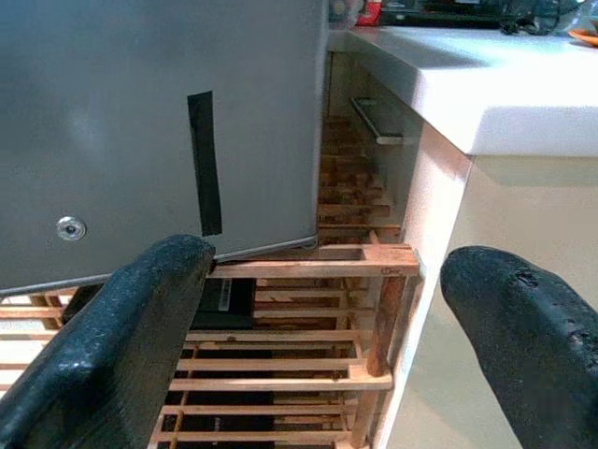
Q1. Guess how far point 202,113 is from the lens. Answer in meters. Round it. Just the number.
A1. 0.27

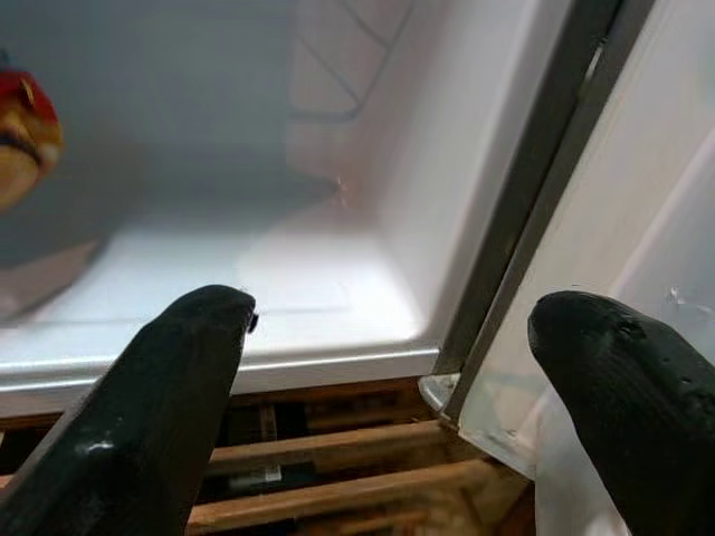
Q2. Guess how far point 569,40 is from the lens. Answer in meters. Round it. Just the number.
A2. 0.17

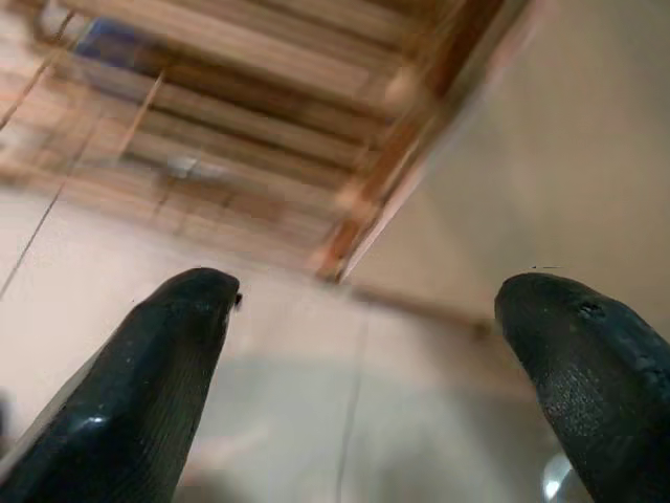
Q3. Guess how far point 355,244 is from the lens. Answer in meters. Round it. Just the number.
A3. 0.62

